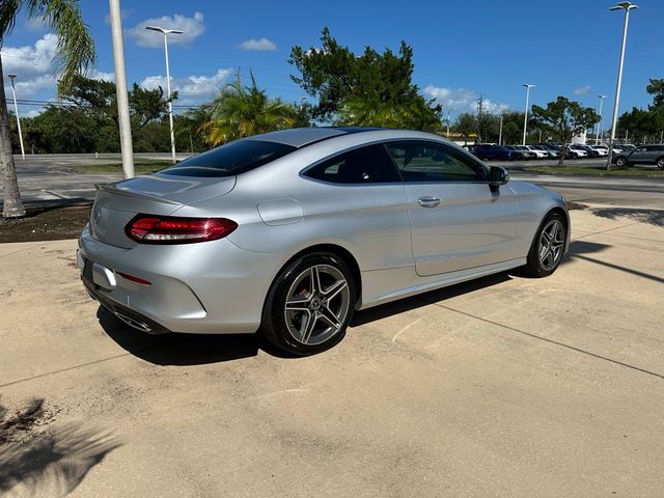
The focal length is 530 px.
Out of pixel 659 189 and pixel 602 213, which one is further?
pixel 659 189

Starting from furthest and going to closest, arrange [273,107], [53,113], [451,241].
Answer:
[53,113], [273,107], [451,241]

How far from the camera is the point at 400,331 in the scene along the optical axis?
13.8 feet

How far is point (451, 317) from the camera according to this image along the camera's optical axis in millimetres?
4512

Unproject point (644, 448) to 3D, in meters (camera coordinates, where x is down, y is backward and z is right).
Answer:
(1.01, -2.68, 1.58)

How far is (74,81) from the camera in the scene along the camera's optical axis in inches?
386

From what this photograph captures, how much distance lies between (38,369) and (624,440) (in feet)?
11.6

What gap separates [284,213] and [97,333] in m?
1.92

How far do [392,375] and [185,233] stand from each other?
1.60 metres

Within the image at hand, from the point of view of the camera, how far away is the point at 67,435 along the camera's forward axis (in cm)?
278

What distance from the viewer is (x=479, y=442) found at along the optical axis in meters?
2.74

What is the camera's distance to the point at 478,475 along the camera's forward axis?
8.14 ft

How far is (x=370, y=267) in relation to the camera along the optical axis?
12.9 feet

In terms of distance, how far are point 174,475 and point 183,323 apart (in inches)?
37.4

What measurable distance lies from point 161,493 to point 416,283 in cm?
256

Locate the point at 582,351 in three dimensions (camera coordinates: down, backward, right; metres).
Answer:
(0.74, -3.85, 1.82)

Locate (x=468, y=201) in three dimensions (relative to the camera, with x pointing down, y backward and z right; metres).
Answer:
(-0.41, -4.62, 1.19)

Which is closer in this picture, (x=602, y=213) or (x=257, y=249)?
(x=257, y=249)

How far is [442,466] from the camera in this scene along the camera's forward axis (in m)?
2.55

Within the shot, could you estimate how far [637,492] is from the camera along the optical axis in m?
2.37

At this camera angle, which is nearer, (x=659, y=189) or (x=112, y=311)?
(x=112, y=311)

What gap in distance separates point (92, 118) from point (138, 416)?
239ft

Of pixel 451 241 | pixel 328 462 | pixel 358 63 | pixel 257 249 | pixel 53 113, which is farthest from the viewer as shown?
pixel 53 113
